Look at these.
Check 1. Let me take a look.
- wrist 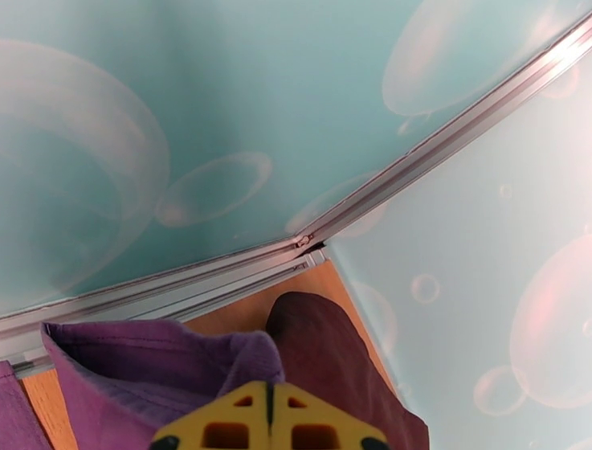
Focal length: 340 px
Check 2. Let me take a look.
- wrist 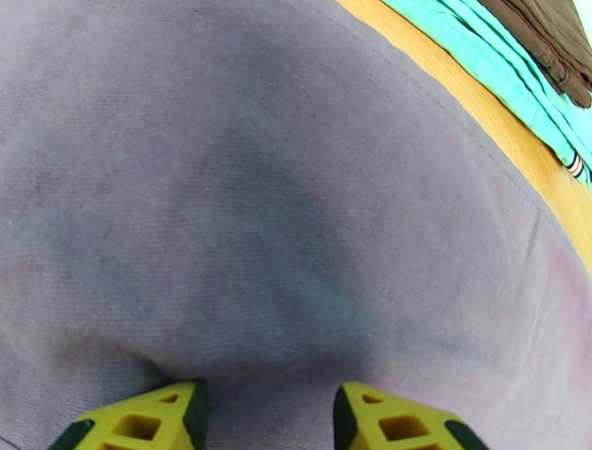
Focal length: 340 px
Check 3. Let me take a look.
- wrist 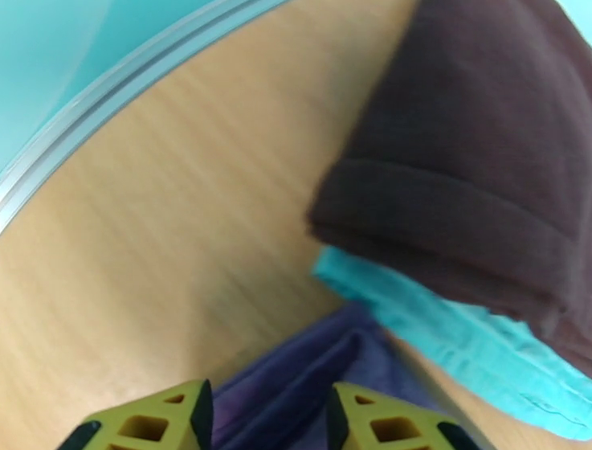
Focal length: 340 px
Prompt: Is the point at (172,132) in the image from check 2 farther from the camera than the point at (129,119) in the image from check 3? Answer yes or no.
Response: No

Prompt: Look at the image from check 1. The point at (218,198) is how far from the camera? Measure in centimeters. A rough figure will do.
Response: 28 cm

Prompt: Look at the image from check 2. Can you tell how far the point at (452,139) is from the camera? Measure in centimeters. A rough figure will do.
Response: 14 cm

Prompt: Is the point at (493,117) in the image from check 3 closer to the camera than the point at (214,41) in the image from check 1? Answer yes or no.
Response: Yes

